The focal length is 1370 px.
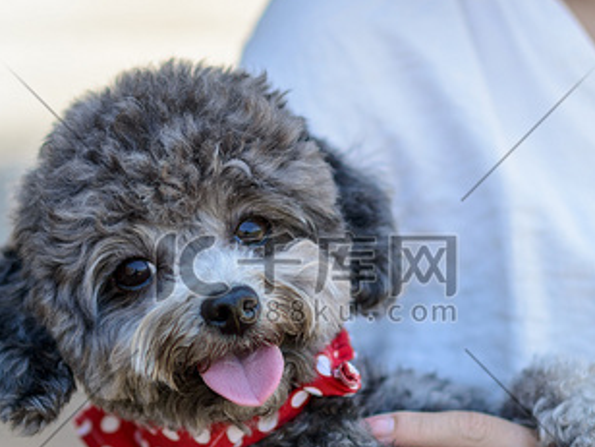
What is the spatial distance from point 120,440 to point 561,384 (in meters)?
0.84

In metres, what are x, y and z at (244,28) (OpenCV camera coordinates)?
(-0.38, -1.39, 9.79)

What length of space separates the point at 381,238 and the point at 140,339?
534 millimetres

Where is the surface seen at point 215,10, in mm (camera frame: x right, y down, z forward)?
(-590, -1526, 9893)

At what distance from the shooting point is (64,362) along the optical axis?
2.50 metres

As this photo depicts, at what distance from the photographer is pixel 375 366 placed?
8.95ft

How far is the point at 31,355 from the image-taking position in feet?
8.07

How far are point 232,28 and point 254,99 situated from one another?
290 inches

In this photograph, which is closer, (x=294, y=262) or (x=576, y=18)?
(x=294, y=262)

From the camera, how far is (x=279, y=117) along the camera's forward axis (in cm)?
251

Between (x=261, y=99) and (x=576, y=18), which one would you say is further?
(x=576, y=18)

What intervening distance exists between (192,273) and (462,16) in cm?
89

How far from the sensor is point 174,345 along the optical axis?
7.74 ft

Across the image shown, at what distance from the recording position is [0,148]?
8991 millimetres

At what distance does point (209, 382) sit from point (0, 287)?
1.49 feet

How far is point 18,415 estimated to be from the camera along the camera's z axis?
2397 mm

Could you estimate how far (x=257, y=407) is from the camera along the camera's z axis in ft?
7.84

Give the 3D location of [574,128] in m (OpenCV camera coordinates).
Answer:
(0.56, -0.19, 2.76)

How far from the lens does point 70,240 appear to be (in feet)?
7.89

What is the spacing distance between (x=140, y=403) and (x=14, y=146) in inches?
270
